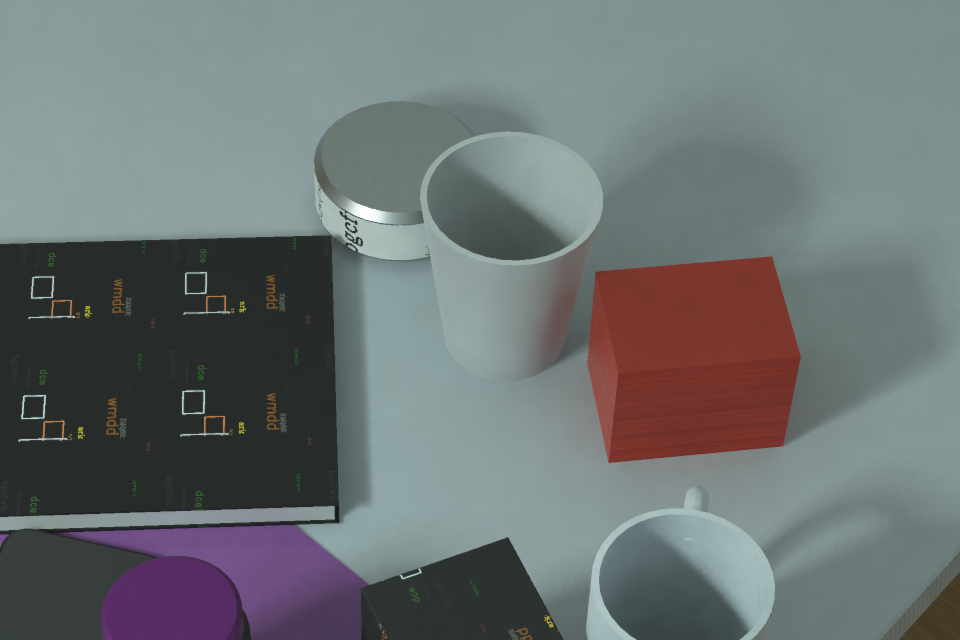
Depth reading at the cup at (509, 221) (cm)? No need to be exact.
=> About 117 centimetres.
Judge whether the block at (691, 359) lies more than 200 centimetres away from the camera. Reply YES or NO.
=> NO.
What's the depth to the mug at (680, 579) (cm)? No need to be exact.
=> About 103 centimetres.
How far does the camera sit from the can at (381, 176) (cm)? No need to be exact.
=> About 120 centimetres.
